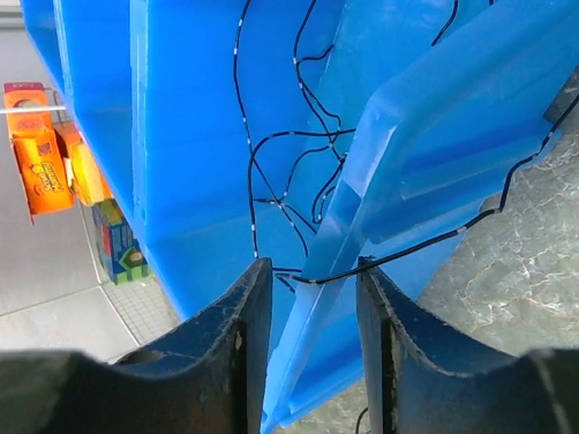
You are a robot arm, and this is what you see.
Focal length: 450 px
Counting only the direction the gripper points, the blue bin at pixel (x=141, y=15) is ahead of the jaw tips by 11.1 centimeters.
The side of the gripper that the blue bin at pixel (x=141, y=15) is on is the left.
